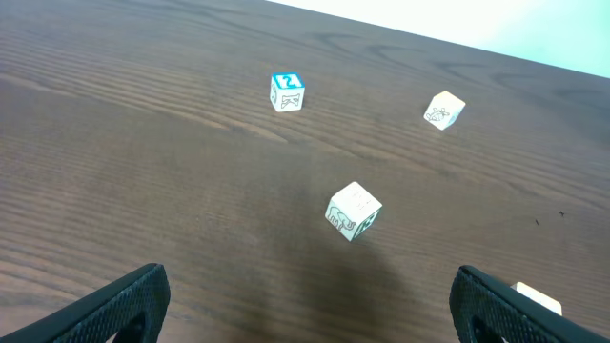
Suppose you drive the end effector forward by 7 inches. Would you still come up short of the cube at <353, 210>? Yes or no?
no
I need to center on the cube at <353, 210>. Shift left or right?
right
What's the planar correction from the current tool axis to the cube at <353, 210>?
right by 1.4 inches, down by 2.2 inches
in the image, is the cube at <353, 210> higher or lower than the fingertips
higher
